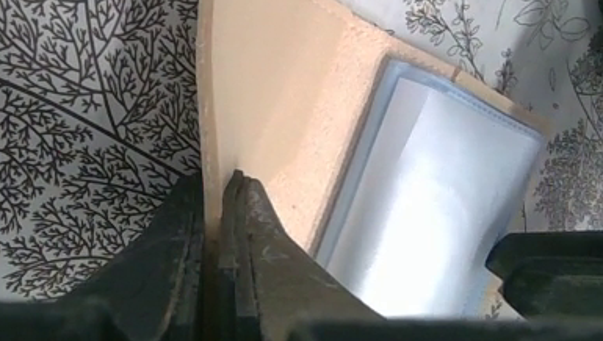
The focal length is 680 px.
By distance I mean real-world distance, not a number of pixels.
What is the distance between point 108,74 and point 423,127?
93 millimetres

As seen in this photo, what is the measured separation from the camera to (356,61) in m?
0.174

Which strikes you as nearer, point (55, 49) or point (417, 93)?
point (55, 49)

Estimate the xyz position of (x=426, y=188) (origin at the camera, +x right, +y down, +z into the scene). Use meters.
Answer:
(0.034, 0.005, 0.195)

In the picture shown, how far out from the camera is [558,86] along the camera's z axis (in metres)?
0.250

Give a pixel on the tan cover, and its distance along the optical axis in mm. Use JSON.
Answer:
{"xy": [288, 69], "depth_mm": 157}

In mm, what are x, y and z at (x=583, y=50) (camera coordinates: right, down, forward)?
(102, -44, 255)

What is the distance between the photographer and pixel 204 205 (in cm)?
12.0

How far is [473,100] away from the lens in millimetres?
201

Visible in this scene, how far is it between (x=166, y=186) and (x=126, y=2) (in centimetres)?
4.2

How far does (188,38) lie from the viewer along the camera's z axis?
141 mm

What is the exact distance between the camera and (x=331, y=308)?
0.262ft

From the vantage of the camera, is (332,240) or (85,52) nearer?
(85,52)

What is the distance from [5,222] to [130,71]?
0.039 meters

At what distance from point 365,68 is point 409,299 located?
0.071m

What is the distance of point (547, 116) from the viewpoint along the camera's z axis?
0.818ft

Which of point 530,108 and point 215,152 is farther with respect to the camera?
point 530,108

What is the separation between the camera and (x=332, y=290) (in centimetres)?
8.6
